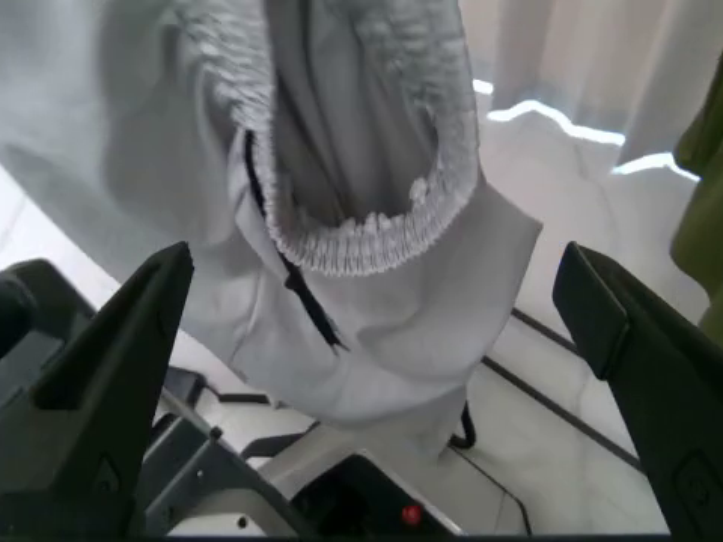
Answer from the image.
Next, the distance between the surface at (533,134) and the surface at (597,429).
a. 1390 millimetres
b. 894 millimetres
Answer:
b
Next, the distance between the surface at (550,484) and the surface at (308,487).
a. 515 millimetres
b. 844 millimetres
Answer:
a
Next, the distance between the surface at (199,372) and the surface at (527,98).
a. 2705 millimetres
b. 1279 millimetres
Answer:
b
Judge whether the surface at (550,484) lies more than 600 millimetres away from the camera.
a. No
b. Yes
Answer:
b
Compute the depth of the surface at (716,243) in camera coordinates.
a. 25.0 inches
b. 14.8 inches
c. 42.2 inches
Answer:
a
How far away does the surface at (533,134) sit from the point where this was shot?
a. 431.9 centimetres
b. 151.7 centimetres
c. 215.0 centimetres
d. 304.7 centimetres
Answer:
b
